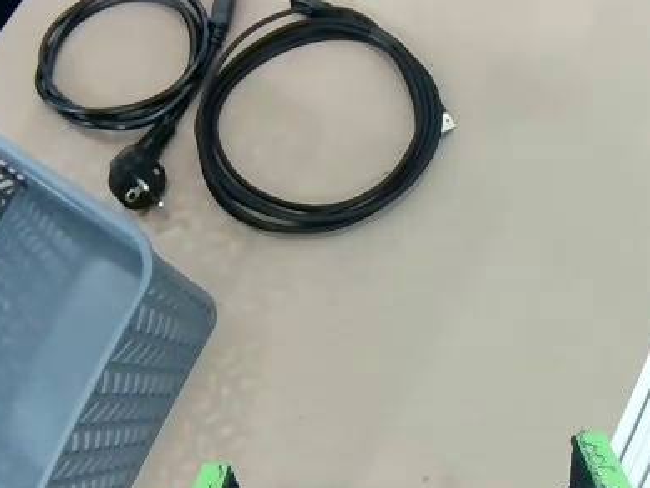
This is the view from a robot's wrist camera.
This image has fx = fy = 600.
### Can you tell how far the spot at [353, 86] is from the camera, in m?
It's about 0.42 metres away.

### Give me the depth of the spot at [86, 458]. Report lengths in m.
Estimated at 0.29 metres.

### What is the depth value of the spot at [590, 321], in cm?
36 centimetres from the camera.

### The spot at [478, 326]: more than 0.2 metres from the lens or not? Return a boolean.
True

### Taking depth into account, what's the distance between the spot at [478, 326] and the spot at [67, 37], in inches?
16 inches or so.

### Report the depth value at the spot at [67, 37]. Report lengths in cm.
The depth is 47 centimetres.

